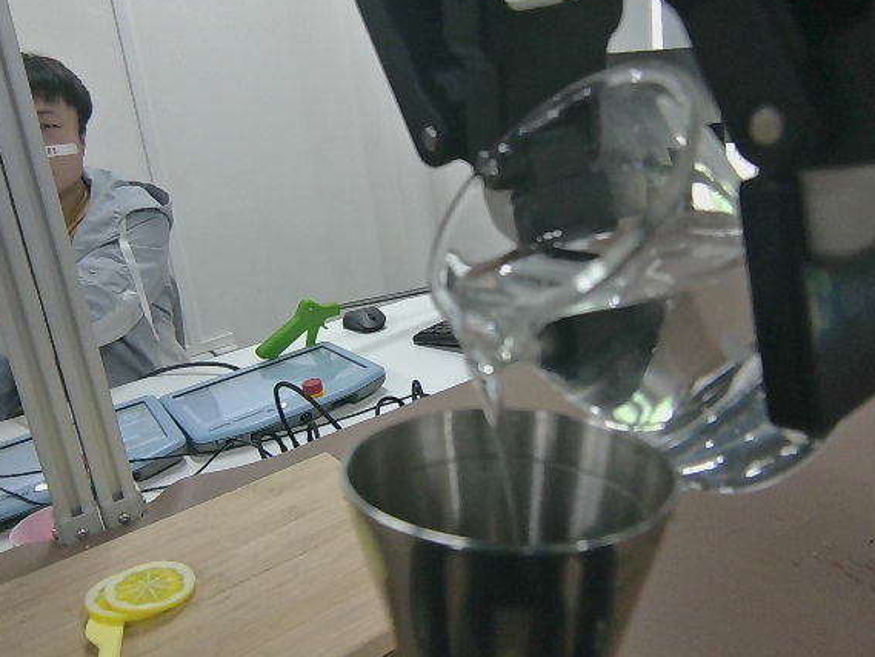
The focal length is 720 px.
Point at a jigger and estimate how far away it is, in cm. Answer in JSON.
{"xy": [515, 574], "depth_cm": 14.4}
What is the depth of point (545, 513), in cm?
19.6
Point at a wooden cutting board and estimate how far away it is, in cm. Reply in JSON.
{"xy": [286, 597], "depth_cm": 46.7}
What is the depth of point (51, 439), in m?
0.57
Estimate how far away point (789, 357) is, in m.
0.10
